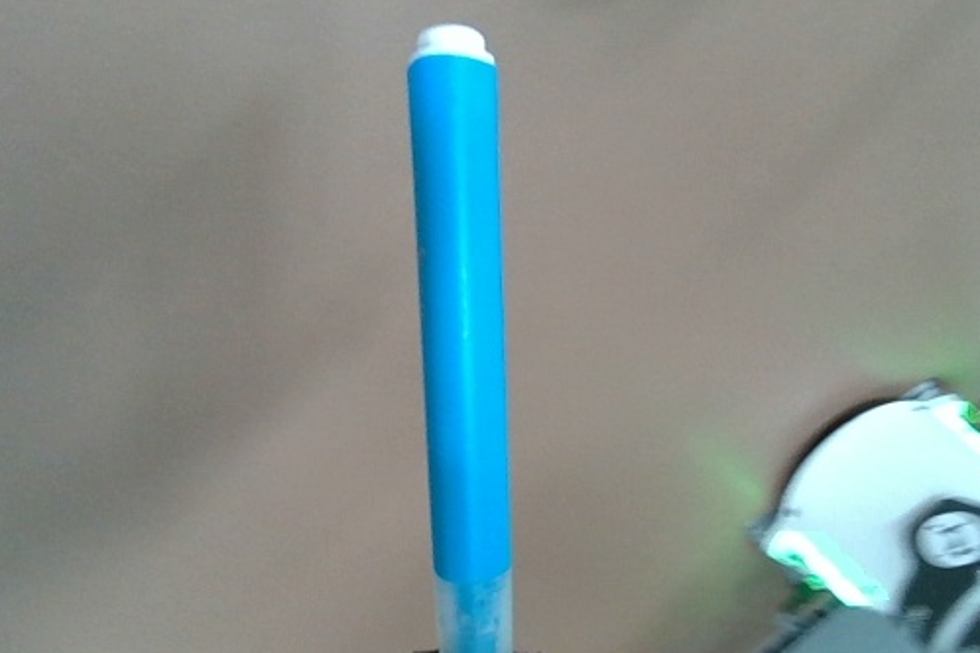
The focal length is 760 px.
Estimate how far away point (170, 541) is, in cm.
38.9
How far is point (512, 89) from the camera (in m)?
0.325
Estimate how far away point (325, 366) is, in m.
0.367
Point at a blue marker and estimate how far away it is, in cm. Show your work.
Pixel: (453, 97)
Edges: (426, 390), (504, 388)
Size in pixels = √((504 − 426)² + (390 − 388)²) = 78 px
Real size ≈ 1.3 cm
Depth = focal length × real size / size in pixels = 760 × 1.3 / 78 = 12.7 cm
